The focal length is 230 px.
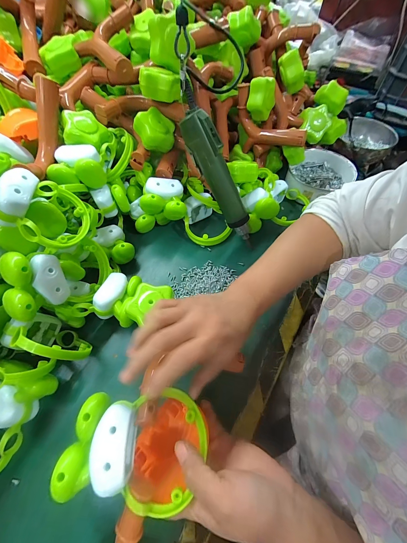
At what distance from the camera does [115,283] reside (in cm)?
36.4

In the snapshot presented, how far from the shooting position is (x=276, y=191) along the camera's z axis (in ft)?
1.64

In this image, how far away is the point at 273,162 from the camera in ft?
1.74

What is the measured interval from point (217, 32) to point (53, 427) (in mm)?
672

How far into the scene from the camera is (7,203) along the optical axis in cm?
25.6

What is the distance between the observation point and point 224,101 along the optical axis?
1.483 ft

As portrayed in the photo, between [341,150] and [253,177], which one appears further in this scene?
[341,150]

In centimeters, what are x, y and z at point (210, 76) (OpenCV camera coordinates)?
(1.3, -34.9, 41.6)

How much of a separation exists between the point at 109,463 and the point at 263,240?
1.397 ft

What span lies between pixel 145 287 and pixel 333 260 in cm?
26.2

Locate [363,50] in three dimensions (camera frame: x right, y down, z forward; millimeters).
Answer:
(433, -596, 625)

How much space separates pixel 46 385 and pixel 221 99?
557 mm

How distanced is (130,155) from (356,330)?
1.330ft

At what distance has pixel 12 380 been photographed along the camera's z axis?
267mm

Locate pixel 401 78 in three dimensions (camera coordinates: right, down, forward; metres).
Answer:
(0.426, -0.416, 0.500)

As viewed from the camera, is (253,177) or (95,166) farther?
(253,177)

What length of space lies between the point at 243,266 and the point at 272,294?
0.16 m

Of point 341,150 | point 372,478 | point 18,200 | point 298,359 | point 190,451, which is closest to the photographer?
point 372,478

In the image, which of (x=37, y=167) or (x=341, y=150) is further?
(x=341, y=150)

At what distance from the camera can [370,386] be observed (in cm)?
17.8

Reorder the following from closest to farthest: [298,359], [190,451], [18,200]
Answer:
[190,451]
[18,200]
[298,359]

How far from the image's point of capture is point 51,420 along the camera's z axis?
0.32 m

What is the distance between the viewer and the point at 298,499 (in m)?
0.20
